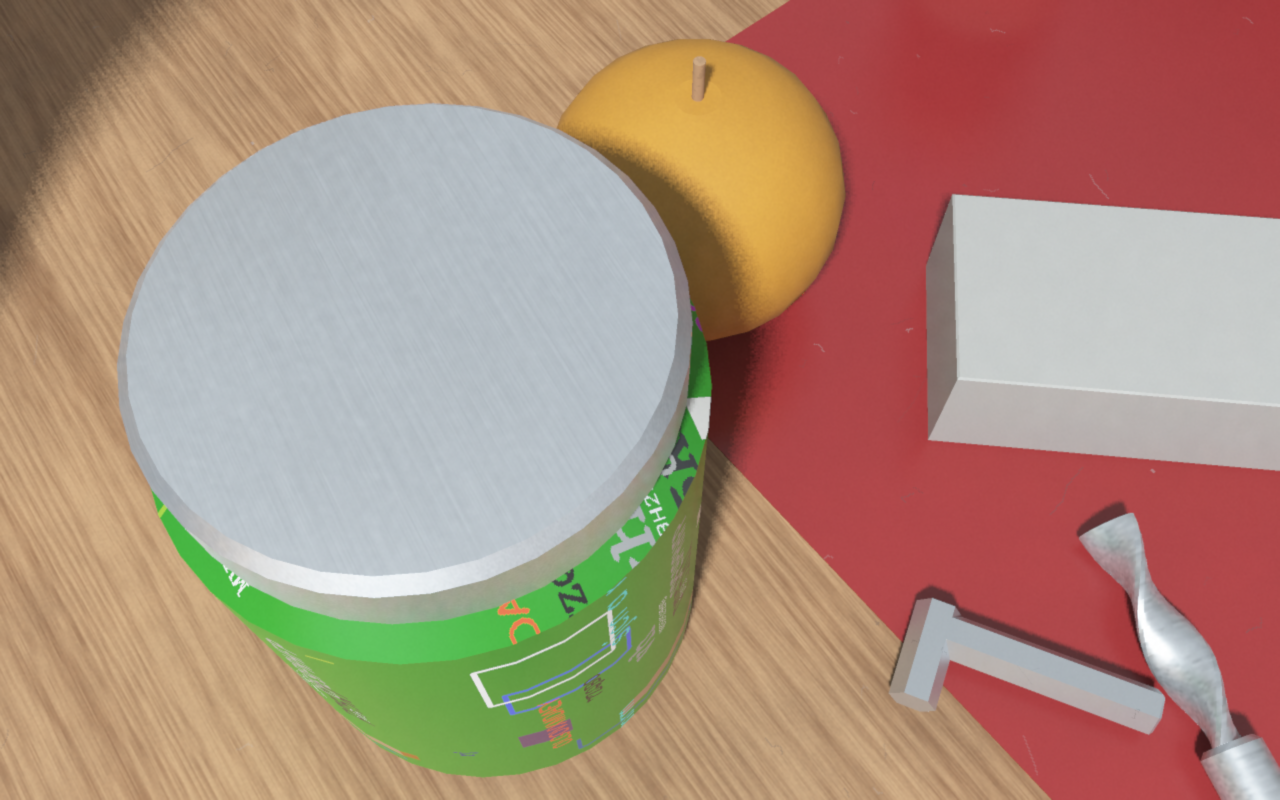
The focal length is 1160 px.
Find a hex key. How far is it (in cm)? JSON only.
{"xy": [1014, 665], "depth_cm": 23.8}
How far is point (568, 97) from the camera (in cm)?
32.1
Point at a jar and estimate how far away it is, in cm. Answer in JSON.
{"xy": [432, 426], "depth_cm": 15.0}
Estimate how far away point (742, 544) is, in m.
0.260
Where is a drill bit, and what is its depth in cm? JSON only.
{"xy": [1185, 667], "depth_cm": 23.7}
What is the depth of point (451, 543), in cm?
14.2
